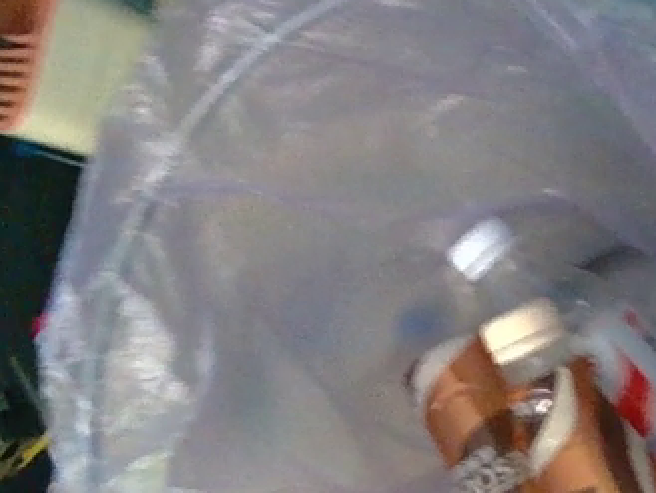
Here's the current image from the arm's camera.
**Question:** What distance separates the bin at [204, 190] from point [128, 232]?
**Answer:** 3.2 centimeters.

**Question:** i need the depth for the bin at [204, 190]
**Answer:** 28.7 centimeters.

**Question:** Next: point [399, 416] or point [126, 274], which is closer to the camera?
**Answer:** Point [126, 274].

